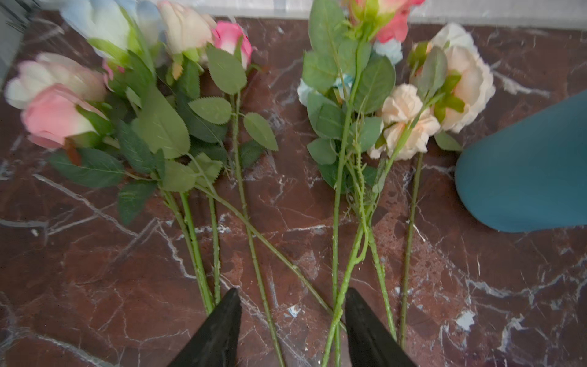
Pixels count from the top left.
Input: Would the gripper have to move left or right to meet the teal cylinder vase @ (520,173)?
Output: right
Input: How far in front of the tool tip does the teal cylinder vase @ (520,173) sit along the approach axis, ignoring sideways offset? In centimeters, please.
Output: 9.5
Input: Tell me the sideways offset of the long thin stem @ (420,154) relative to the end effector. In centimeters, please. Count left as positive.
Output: -15.7
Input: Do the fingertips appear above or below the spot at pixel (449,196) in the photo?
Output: below
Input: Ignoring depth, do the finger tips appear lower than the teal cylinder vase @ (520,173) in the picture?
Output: yes
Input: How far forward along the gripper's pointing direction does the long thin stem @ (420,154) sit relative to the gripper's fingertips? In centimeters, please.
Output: 17.0
